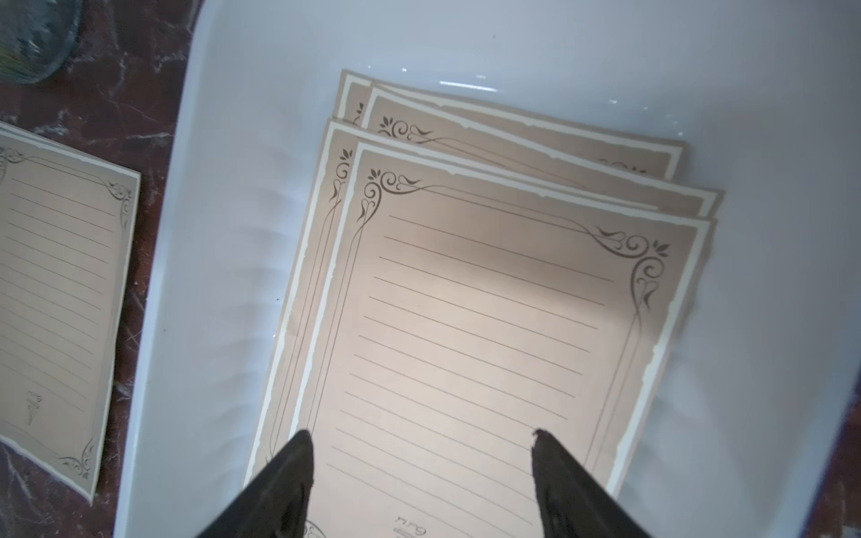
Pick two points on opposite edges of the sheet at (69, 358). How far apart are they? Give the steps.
Actual size ≈ 26.2 cm
Endpoints: (69, 149), (69, 484)
Size in pixels = 484 - 149 = 335 px
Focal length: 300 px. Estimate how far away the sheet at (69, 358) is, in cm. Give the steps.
Distance = focal length · actual size / size in pixels = 300 · 26.2 / 335 = 23.5 cm
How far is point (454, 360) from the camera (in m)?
0.176
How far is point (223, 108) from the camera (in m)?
0.142
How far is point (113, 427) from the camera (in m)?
0.247
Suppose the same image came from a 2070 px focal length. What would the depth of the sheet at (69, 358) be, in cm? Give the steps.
Distance = focal length · actual size / size in pixels = 2070 · 26.2 / 335 = 161.9 cm
